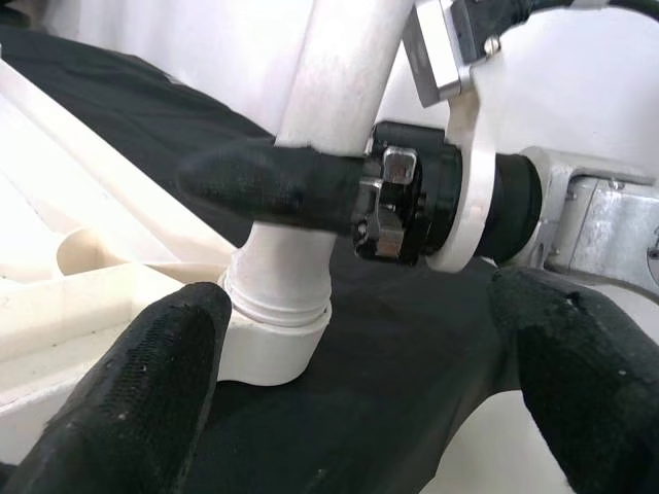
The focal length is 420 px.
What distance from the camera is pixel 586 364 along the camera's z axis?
6.8 centimetres

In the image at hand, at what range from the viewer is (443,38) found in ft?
0.43

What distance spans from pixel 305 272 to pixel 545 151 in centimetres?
10.1

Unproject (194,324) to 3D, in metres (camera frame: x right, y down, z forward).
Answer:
(-0.026, 0.014, 0.079)

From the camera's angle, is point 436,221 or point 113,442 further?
point 436,221

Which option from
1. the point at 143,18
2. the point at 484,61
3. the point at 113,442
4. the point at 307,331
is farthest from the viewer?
the point at 143,18

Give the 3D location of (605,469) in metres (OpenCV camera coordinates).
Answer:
(0.041, 0.033, 0.064)

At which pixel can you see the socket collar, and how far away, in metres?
(269,340), 0.191 metres

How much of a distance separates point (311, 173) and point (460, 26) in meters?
0.06

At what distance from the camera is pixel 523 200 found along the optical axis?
146mm

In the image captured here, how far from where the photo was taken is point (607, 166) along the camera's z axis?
14.1 cm

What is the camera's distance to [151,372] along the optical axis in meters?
0.07

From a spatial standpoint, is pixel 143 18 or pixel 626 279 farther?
pixel 143 18

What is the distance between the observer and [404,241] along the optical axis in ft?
0.49

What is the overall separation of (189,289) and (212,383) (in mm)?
20

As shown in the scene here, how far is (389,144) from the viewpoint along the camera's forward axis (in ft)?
0.47

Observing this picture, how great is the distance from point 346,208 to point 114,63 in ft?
2.76

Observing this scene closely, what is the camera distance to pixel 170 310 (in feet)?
0.26
